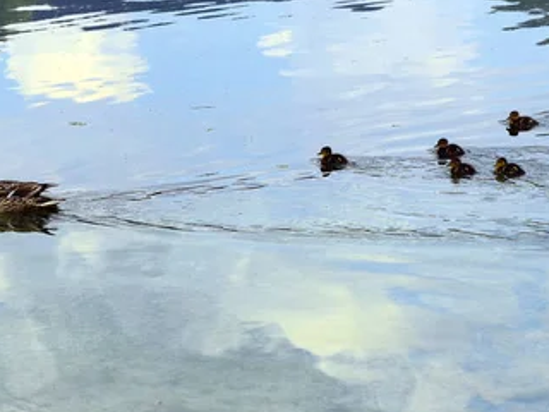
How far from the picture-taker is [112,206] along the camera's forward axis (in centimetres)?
1768

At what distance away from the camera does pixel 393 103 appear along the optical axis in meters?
23.9

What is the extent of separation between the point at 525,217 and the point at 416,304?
325 cm

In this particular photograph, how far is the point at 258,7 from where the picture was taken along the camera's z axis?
37.7 metres

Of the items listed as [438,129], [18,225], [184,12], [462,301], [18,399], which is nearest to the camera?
[18,399]

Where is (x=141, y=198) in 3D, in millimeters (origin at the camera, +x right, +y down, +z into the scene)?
(-1498, -87, 17948)

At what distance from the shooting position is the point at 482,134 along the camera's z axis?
2152cm

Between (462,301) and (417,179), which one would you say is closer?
(462,301)

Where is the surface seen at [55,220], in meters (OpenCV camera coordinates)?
(-2.38, 0.16, 17.36)

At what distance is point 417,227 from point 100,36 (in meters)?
18.0

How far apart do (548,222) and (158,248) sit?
3.95m

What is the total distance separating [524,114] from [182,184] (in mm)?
6567

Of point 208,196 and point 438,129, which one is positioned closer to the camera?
point 208,196

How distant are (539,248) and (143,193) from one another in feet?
16.5

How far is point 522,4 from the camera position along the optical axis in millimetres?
36994

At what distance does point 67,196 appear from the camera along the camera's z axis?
18.3 metres

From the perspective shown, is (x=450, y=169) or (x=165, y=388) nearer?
(x=165, y=388)

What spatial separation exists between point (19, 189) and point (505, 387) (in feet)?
25.0

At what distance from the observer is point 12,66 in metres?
29.3

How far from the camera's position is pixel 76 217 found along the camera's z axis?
17.4m

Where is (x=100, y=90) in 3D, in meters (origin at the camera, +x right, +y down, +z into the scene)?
(-2.84, -1.89, 25.98)

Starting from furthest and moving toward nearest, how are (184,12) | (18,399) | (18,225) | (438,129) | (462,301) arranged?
(184,12)
(438,129)
(18,225)
(462,301)
(18,399)

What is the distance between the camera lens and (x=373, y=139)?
21.3m
